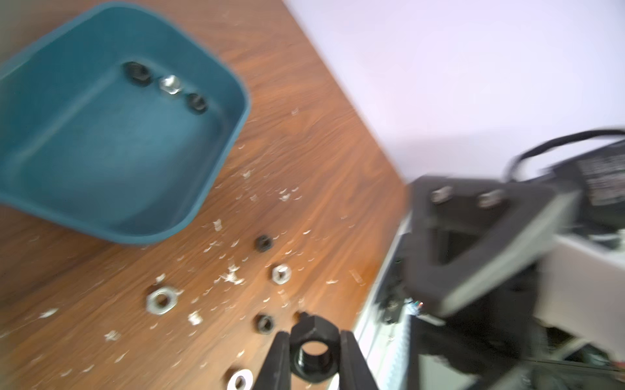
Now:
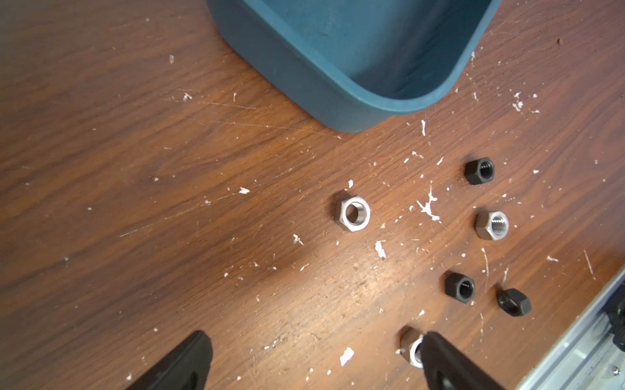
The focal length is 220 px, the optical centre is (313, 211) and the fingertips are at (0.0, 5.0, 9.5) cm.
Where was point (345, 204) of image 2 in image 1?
[151, 297]
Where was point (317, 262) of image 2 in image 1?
[134, 349]
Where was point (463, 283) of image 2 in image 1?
[265, 320]
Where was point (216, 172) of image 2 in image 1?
[12, 307]
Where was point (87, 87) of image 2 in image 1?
out of view
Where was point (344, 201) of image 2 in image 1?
[150, 294]
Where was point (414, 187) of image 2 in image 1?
[217, 266]
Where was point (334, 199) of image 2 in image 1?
[145, 294]
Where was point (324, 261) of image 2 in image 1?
[140, 346]
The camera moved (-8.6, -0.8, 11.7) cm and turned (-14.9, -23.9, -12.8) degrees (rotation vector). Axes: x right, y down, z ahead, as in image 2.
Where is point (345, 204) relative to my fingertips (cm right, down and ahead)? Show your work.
Same point in image 1: (151, 297)
Lens distortion: small
With the camera's turn undone = (151, 297) rotated by (14.9, 23.9, 12.8) degrees = (262, 206)
Shift in x = 262 - 345 = -83 px
Pixels from centre = 262 - 313 = -51 px
Depth = (focal length · move right - pixels from centre · move ahead) / shift = (220 · (-8.6) - (-51) · 11.7) / (-83) = (-1892 - (-596.7)) / (-83) = -1295.3 / (-83) = 15.6 cm
Right of the camera = (x - centre x) · depth / focal length = (345 - 313) · 15.6 / 220 = 2.3 cm
Down from the camera = (y - centre y) · depth / focal length = (204 - 211) · 15.6 / 220 = -0.5 cm
From the fingertips = (right, down, depth) - fingertips = (2.3, -0.5, 15.6) - (0.0, 5.0, 9.5) = (2.3, -5.5, 6.1) cm
Is that point where the fingertips would close? no
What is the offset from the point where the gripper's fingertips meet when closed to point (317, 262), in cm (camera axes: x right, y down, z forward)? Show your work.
Same point in image 1: (134, 349)
Lens distortion: small
With the camera's turn undone = (134, 349) rotated by (14.9, 23.9, 12.8) degrees = (249, 239)
Shift in x = 249 - 317 = -68 px
Pixels from centre = 249 - 313 = -64 px
Depth = (focal length · move right - pixels from centre · move ahead) / shift = (220 · (-8.6) - (-64) · 11.7) / (-68) = (-1892 - (-748.8)) / (-68) = -1143.2 / (-68) = 16.8 cm
Right of the camera ≈ 0.4 cm
Down from the camera ≈ 3.6 cm
From the fingertips = (right, down, depth) - fingertips = (0.4, 3.6, 16.8) - (0.0, 5.0, 9.5) = (0.4, -1.4, 7.3) cm
Is that point where the fingertips would close? no
